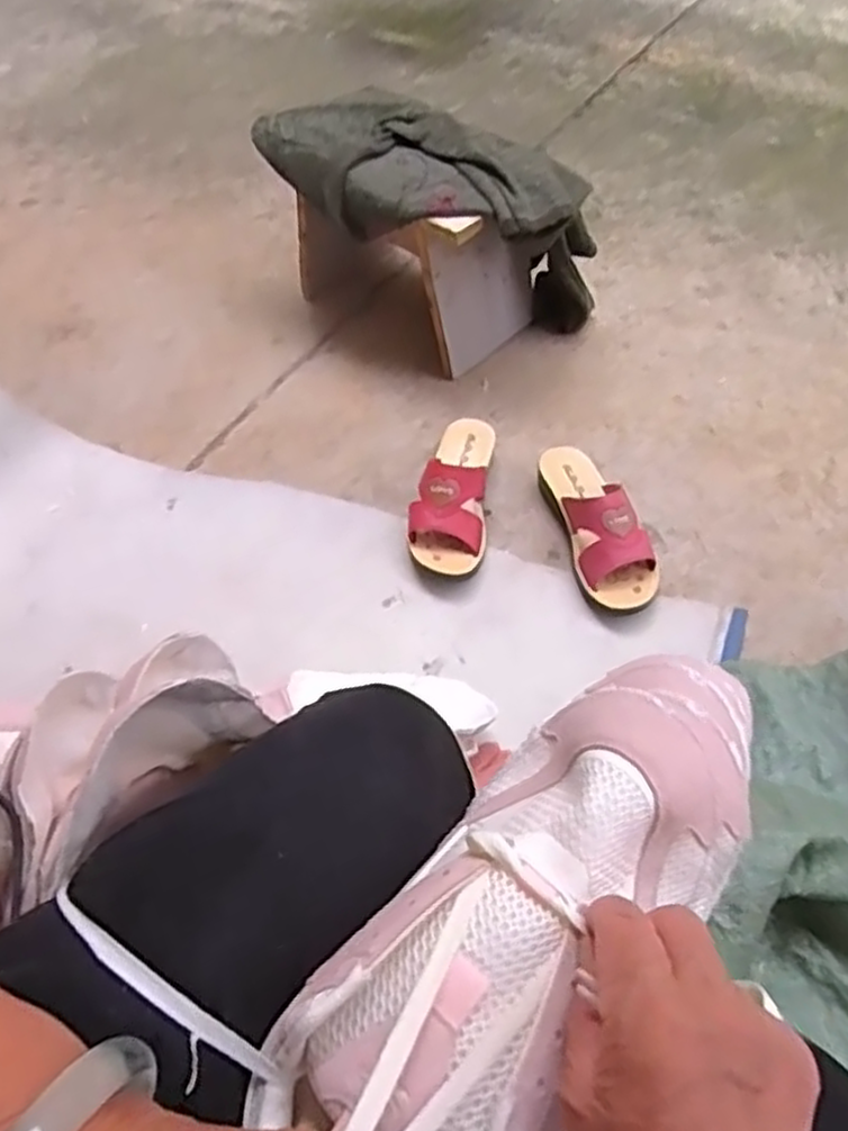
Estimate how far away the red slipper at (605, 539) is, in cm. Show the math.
Edge pixels: (567, 446), (635, 612)
Physical span across the view ≈ 19.9 cm
Span in pixels = √((635 - 567)² + (612 - 446)²) = 179 px
Focal length ≈ 820 px
Depth = focal length · physical span / span in pixels = 820 · 19.9 / 179 = 91.2 cm
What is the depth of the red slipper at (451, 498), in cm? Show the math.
Edge pixels: (460, 418), (445, 577)
Physical span across the view ≈ 18.6 cm
Span in pixels = √((460 - 445)² + (577 - 418)²) = 160 px
Depth = focal length · physical span / span in pixels = 820 · 18.6 / 160 = 95.3 cm
